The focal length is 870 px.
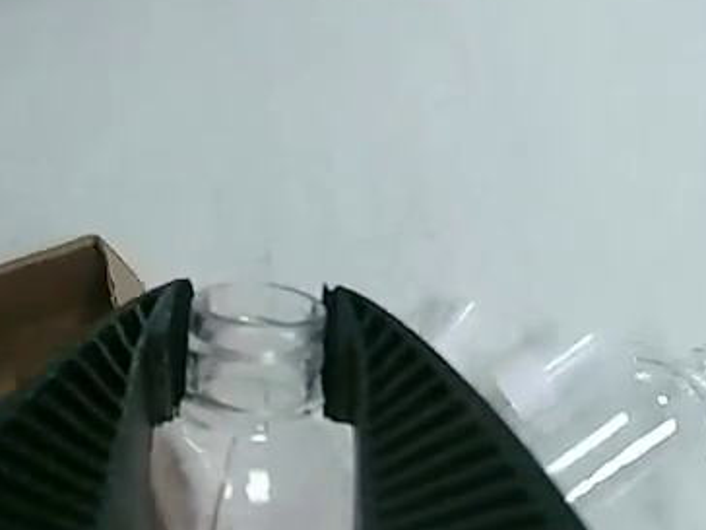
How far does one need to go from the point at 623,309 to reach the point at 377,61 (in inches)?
6.14

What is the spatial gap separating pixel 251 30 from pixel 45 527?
363 millimetres

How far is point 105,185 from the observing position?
39.8 centimetres

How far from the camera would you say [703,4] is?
0.398 meters

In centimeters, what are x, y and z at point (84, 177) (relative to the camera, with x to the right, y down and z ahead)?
(-12.6, -4.1, 40.0)

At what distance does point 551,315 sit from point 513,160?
7.1 centimetres

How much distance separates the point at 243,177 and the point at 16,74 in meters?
0.137

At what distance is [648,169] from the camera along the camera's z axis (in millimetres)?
371

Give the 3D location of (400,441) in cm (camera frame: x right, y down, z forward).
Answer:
(0.6, 2.1, 10.9)

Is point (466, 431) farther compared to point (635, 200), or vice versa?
point (635, 200)

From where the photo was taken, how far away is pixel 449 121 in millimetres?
390

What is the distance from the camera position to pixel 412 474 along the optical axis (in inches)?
4.02

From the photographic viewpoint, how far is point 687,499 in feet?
1.061

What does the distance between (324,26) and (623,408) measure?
218 mm

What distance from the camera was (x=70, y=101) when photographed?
41.7 cm

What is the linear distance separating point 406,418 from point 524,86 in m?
0.305

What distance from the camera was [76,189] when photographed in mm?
398

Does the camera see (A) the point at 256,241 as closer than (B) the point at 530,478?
No

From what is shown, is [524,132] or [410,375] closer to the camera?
[410,375]

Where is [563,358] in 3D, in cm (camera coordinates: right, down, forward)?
(8.0, 3.5, 34.4)

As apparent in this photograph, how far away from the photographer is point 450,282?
0.361m
